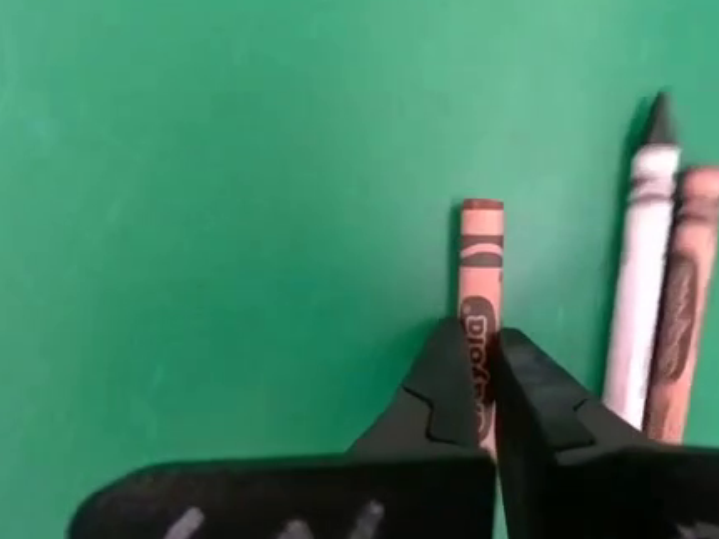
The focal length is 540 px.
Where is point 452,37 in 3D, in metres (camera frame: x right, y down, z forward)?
(0.019, -0.048, 0.109)

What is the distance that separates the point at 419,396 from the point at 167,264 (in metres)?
0.058

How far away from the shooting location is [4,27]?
0.104 metres

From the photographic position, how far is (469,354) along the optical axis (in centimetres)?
8.8

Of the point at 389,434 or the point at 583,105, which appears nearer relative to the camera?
the point at 389,434

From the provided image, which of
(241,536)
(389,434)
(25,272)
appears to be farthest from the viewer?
(25,272)

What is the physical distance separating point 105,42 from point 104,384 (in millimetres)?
63

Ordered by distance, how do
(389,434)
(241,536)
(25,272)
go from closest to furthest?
1. (241,536)
2. (389,434)
3. (25,272)

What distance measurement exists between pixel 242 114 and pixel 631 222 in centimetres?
8.1

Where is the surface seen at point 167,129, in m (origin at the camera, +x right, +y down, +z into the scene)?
(-0.036, -0.026, 0.106)

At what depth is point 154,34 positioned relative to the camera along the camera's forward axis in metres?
0.106

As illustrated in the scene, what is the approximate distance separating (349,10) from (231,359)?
0.237ft

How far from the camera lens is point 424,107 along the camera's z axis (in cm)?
10.9

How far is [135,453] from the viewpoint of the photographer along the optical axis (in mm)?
107

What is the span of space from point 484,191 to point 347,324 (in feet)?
0.129

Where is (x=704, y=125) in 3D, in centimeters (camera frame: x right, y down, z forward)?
(7.9, -3.3, 11.3)

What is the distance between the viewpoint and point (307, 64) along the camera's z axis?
107 millimetres

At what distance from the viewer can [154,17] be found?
0.106 m

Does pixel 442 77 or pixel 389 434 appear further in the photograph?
pixel 442 77

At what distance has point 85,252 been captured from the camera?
10.6 cm

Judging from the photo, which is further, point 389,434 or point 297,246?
point 297,246

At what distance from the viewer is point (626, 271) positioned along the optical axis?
0.349ft
